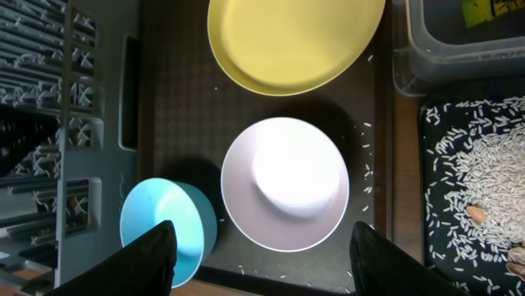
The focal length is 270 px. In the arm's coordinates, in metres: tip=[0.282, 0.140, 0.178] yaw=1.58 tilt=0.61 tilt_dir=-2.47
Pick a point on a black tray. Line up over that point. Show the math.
Black tray: pixel (198, 109)
Going straight down, the gripper lands at: (332, 190)
Offset right in the picture ≈ -0.161 m
Offset up in the picture ≈ 0.089 m
Picture right, in the arm's axes = (cos(yaw), sin(yaw)) = (cos(1.58), sin(1.58)) = (-0.009, 1.000)
Picture up, in the arm's axes = (-sin(yaw), cos(yaw)) = (-1.000, -0.009)
Move = offset right × picture right + offset up × picture up = -0.161 × (-0.009, 1.000) + 0.089 × (-1.000, -0.009) = (-0.088, -0.162) m
Goal = tip + move = (0.282, 0.140) + (-0.088, -0.162) = (0.194, -0.022) m
Distance to move = √((-0.088)² + (-0.162)²) = 0.184 m
Lined up before moving (within 0.02 m)? 0.184 ≥ 0.02, so no
